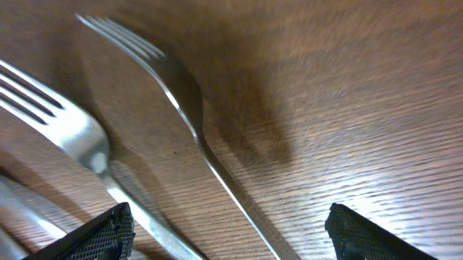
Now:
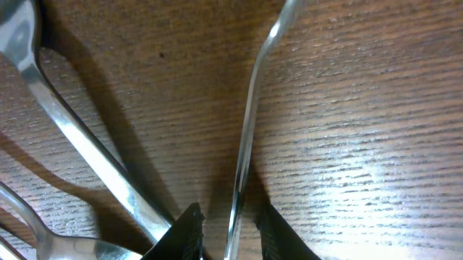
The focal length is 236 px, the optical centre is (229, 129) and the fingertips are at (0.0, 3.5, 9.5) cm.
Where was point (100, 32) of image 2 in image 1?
[137, 142]
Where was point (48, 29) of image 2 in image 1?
[112, 146]
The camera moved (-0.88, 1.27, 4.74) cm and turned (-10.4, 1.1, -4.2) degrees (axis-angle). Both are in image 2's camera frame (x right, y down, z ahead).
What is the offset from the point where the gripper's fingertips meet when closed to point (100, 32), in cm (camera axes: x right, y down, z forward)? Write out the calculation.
In image 1: (137, 142)
Lens distortion: small
Without the rotation = (137, 142) rotated by (10.4, -1.1, 4.2) degrees = (132, 92)
Disparity in y = 92 - 32 = 60 px
Pixels from centre = 92 - 129 = -37 px
Depth = (focal length * move down - pixels from centre * move ahead) / disparity = (236 * 1.27 - (-37) * 4.74) / 60 = (299.72 - (-175.38)) / 60 = 475.1 / 60 = 7.9 cm
Right of the camera = (x - centre x) * depth / focal length = (100 - 229) * 7.9 / 236 = -4.3 cm
Down from the camera = (y - centre y) * depth / focal length = (32 - 129) * 7.9 / 236 = -3.2 cm
From the fingertips = (right, down, depth) - fingertips = (-4.3, -3.2, 7.9) - (0.0, 3.5, 9.5) = (-4.3, -6.7, -1.6) cm
Would the fingertips close on that exact spot? no
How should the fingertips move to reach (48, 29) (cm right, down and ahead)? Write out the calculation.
In image 1: (112, 146)
Lens distortion: small
Without the rotation = (112, 146) rotated by (10.4, -1.1, 4.2) degrees = (106, 94)
Disparity in y = 94 - 29 = 65 px
Pixels from centre = 94 - 129 = -35 px
Depth = (focal length * move down - pixels from centre * move ahead) / disparity = (236 * 1.27 - (-35) * 4.74) / 65 = (299.72 - (-165.9)) / 65 = 465.62 / 65 = 7.2 cm
Right of the camera = (x - centre x) * depth / focal length = (48 - 229) * 7.2 / 236 = -5.5 cm
Down from the camera = (y - centre y) * depth / focal length = (29 - 129) * 7.2 / 236 = -3.1 cm
From the fingertips = (right, down, depth) - fingertips = (-5.5, -3.1, 7.2) - (0.0, 3.5, 9.5) = (-5.5, -6.6, -2.3) cm
Would the fingertips close on that exact spot? no
